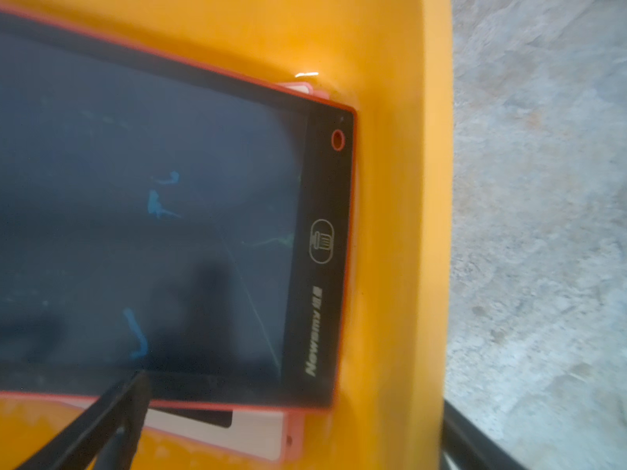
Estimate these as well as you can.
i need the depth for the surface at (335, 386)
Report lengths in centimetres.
11.2 cm.
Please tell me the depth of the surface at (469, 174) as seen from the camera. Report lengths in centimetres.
14.5 cm.
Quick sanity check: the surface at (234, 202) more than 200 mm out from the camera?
No.
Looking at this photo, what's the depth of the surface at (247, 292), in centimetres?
11.1 cm.
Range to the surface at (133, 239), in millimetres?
101 mm.
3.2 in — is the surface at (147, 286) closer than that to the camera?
No.
